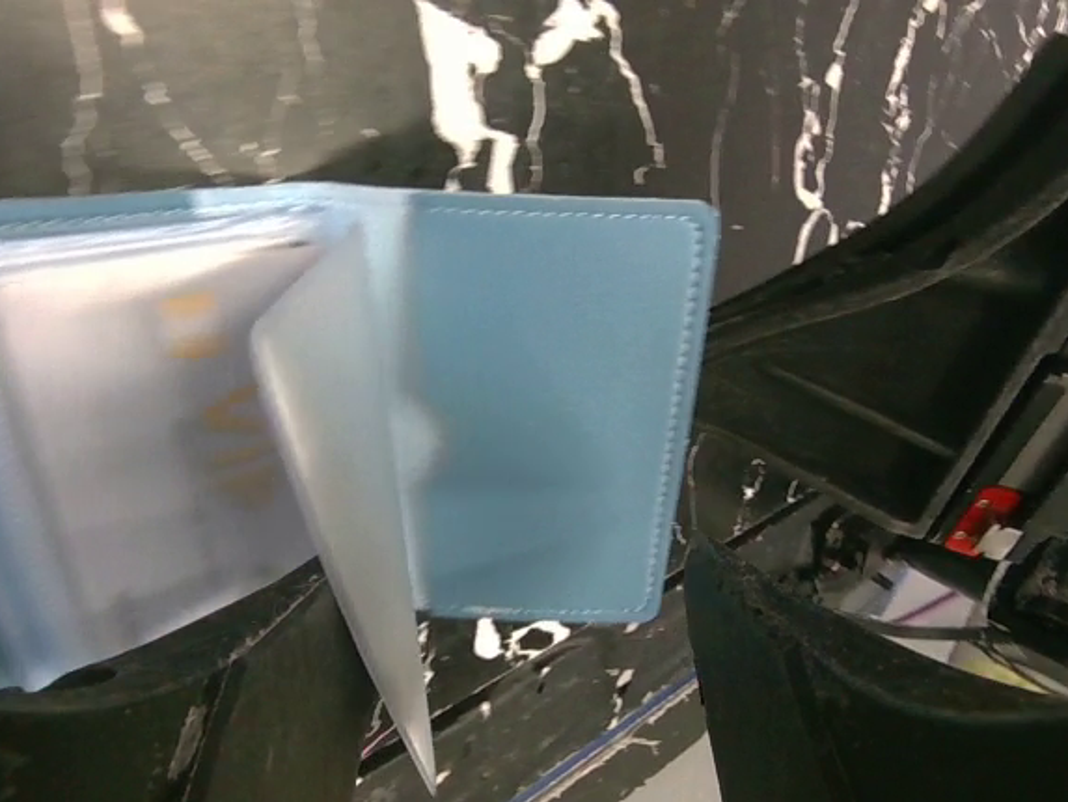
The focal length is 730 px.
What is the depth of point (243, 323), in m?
0.138
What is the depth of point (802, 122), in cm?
22.9
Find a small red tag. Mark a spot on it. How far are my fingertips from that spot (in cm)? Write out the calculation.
Where the fingertips would meet: pixel (535, 546), depth ~ 14.9 cm
Small red tag: pixel (983, 523), depth ~ 16.4 cm
Forward = object depth - fingertip depth = 16.4 - 14.9 = 1.5 cm
Right of the fingertips ~ 10.1 cm
Down from the fingertips ~ -0.3 cm
Straight-line distance = sqrt(forward**2 + right**2 + down**2) = sqrt(1.5**2 + 10.1**2 + (-0.3)**2) = 10.2 cm
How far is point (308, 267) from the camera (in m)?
0.142
